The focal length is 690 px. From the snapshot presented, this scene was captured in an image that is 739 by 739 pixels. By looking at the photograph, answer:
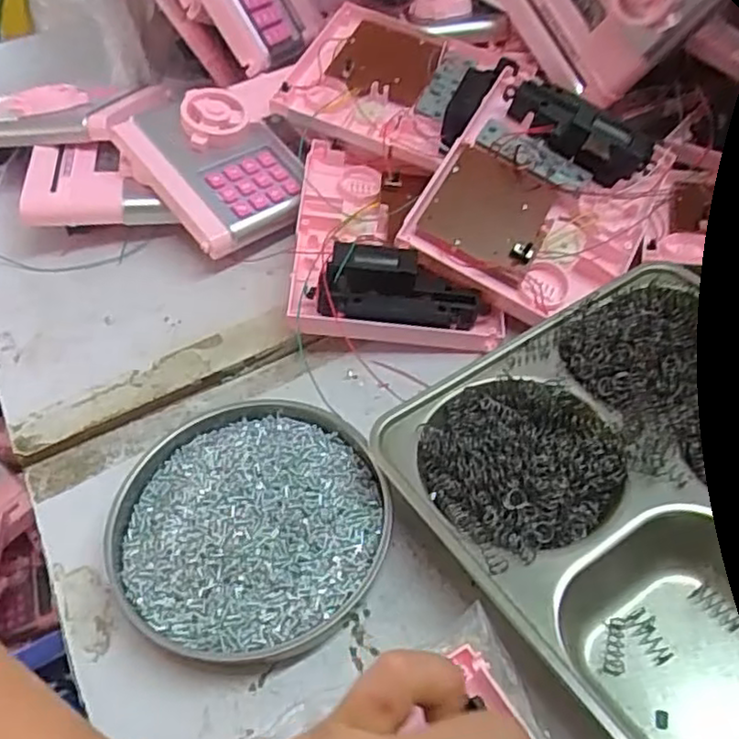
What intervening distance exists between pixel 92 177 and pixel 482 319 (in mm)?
311

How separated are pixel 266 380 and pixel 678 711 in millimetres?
273

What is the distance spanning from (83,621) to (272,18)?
1.593ft

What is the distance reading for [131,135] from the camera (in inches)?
19.30

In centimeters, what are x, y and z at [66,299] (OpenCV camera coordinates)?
(-20.9, -4.8, 47.7)

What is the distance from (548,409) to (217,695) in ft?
0.68

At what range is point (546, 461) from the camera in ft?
1.08

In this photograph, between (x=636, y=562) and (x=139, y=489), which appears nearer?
(x=636, y=562)

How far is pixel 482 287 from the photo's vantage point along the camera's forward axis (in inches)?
16.51

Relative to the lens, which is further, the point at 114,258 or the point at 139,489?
the point at 114,258

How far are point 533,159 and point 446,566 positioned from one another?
0.27m

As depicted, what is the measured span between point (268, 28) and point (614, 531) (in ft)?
1.57

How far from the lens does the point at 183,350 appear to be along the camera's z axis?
1.423 ft

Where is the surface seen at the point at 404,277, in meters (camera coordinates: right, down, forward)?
(0.020, -0.054, 0.404)

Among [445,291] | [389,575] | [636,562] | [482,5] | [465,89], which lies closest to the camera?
[636,562]

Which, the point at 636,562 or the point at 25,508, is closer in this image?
the point at 636,562

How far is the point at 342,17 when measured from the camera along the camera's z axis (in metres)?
0.54

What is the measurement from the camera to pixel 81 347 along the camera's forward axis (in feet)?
1.46

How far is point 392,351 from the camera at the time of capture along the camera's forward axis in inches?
17.00

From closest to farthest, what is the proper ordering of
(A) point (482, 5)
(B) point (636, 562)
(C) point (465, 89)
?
(B) point (636, 562), (C) point (465, 89), (A) point (482, 5)

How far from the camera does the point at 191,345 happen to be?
1.426 ft

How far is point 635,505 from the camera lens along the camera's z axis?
310mm

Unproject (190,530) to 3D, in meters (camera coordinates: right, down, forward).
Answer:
(-0.086, 0.077, 0.332)
